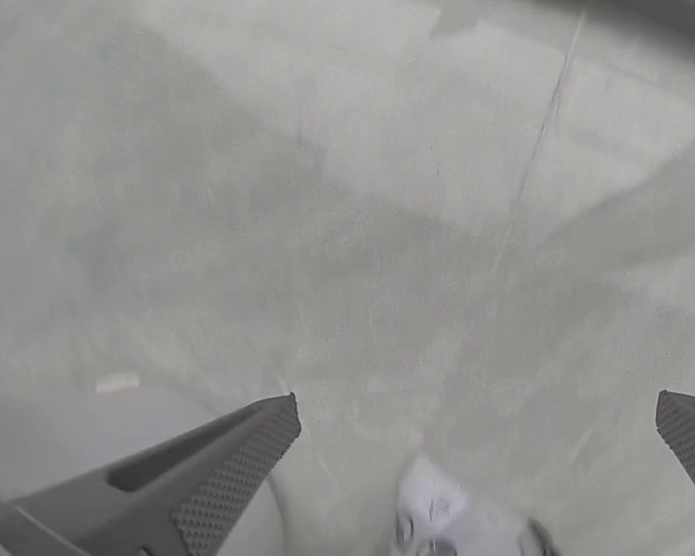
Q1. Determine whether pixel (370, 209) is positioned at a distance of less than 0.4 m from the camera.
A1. yes

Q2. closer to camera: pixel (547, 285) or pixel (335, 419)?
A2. pixel (547, 285)

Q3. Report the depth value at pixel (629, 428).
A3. roughly 0.194 m

